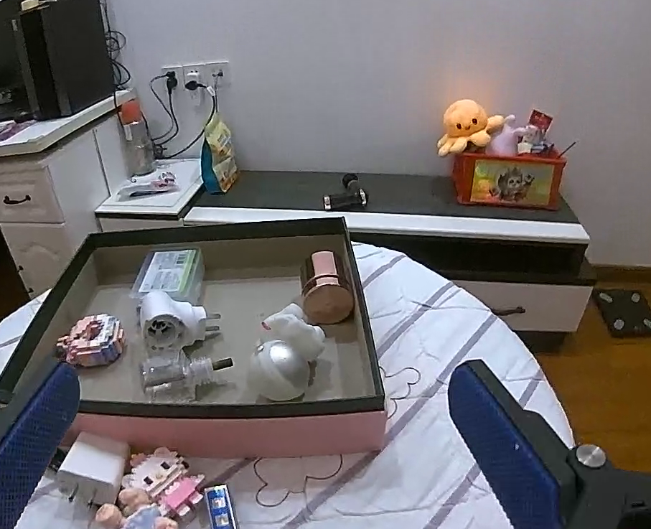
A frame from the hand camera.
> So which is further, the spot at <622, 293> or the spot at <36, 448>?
The spot at <622, 293>
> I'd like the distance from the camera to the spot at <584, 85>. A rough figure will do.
1195 mm
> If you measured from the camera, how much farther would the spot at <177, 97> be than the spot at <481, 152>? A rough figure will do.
197 mm
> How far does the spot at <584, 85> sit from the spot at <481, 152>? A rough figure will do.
500 mm
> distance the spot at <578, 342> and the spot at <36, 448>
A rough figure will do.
1551 mm
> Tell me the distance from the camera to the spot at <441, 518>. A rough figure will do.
241 mm
